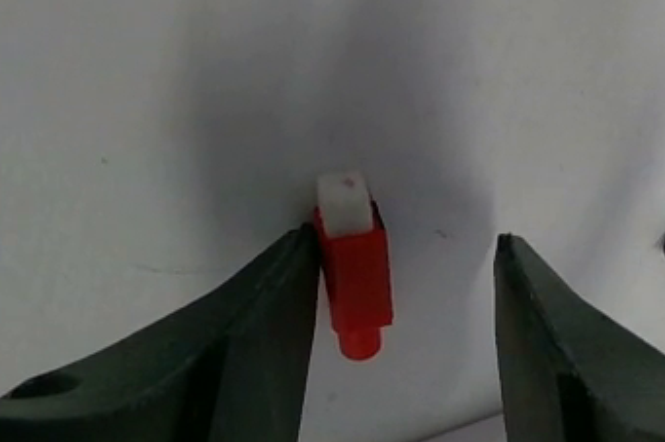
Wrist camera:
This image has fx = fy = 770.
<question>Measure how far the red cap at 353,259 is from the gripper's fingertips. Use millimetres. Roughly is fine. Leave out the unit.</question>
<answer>12</answer>
